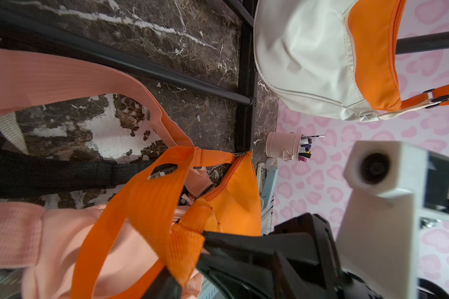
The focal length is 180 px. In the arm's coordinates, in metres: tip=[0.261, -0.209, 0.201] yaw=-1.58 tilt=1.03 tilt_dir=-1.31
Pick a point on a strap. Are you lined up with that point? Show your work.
Strap: at (17, 177)
Spot straight below the gripper: (83, 189)
Error right in the image: about -0.043 m
Error up in the image: about 0.026 m
Image right, in the arm's axes = (cos(yaw), sin(yaw)) = (cos(-1.58), sin(-1.58)) = (-0.009, -1.000)
Image up, in the arm's axes = (-sin(yaw), cos(yaw)) = (1.000, -0.009)
Move = error right * image right + error up * image up = -0.043 * (-0.009, -1.000) + 0.026 * (1.000, -0.009) = (0.026, 0.043) m
Goal = tip + move = (0.261, -0.209) + (0.026, 0.043) = (0.287, -0.166) m
Distance to move = sqrt(0.026^2 + 0.043^2) = 0.050 m
Lined up (within 0.02 m)? 0.050 >= 0.02, so no
